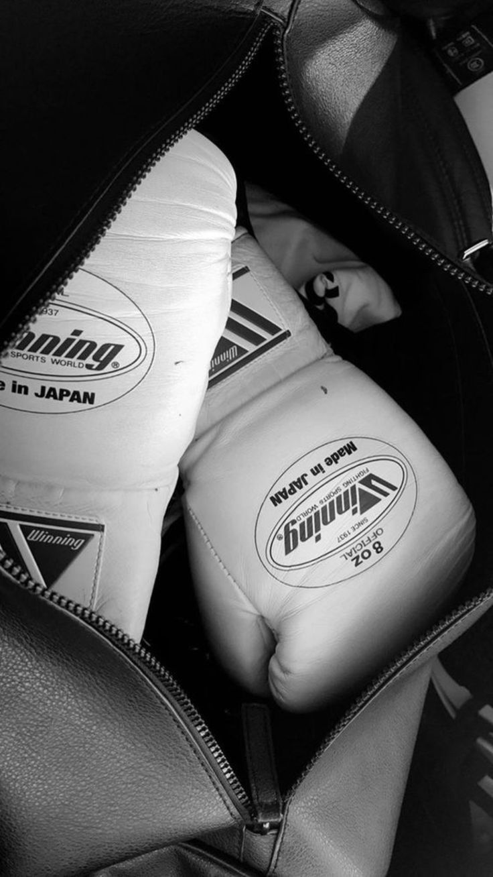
Q1. how far away is the zipper pull tab at pixel (262, 768) from the camera in this shot
(in cm) Leave out the unit.
A1. 59.6

Q2. distance camera pixel (178, 336)
(in cm) Leave out the unit.
A2. 60.2

Q3. Quick one: pixel (90, 142) or pixel (372, 423), which is farther out from the camera?
A3. pixel (372, 423)

Q4. Based on this photo, what's the distance between the white boxing glove at pixel (310, 503) and the zipper pull tab at pixel (262, 768) in cm? Leave out the unit.
A4. 14.5

Q5. What is the distance between pixel (178, 336) and pixel (286, 595), measured point to point in cm? Leave out the unit.
A5. 15.7

Q6. What distance separates the white boxing glove at pixel (310, 503) from the camera in cm? Leave out the unit.
A6. 64.2

Q7. What is the distance between the camera and pixel (286, 595) in cm? Leave out the unit.
A7. 63.9

Q8. Any idea how far pixel (90, 142) is from pixel (372, 423) in cm? Leave out the unit.
A8. 23.5

